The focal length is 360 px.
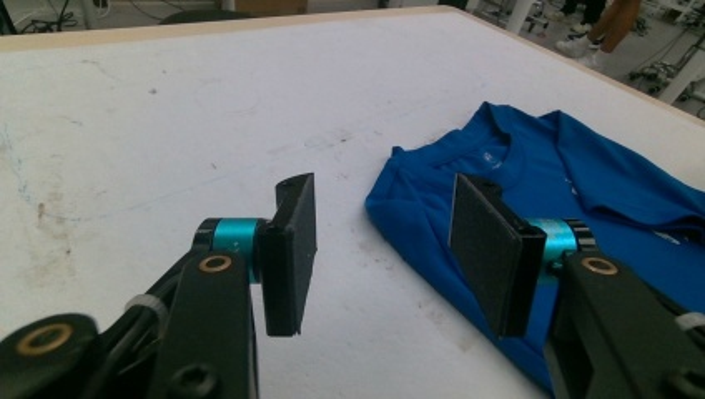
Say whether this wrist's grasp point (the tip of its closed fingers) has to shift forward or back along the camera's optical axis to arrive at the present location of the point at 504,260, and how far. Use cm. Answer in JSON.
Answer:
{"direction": "back", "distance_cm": 3.3}

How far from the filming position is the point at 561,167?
0.297m

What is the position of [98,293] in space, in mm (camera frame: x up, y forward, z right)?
(-41, 153, -108)

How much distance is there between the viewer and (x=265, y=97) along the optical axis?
299 millimetres

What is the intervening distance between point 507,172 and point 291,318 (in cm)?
23.7

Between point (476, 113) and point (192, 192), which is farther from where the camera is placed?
point (476, 113)

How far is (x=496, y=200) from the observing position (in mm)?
91

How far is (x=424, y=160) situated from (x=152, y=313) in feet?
0.740

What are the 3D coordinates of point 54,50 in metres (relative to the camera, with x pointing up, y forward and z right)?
(0.121, 0.294, -0.244)

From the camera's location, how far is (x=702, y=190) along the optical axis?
329mm

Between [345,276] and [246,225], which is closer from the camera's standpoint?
[246,225]

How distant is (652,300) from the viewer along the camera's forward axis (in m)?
0.061

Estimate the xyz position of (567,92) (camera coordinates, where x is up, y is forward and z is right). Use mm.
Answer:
(135, 455, 276)

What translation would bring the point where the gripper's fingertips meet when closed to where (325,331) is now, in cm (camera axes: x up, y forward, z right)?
(-5.3, 4.7, -2.2)

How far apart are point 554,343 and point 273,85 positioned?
296mm

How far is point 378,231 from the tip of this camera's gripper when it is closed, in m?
0.099

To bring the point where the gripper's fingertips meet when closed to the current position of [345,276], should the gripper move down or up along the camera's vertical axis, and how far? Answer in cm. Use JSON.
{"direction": "down", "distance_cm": 3.3}

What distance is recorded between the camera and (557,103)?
418 millimetres

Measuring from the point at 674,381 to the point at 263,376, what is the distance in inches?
5.15

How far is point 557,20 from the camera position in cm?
315.2

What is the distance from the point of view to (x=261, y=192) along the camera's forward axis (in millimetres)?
216

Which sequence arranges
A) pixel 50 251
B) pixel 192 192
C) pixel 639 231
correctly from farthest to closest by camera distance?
pixel 639 231 > pixel 192 192 > pixel 50 251

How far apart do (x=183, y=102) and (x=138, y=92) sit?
35 millimetres

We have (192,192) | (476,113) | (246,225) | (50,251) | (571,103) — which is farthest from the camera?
(571,103)

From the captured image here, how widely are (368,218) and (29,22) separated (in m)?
1.976

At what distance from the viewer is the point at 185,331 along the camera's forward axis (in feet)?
0.177

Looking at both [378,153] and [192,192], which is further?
[378,153]
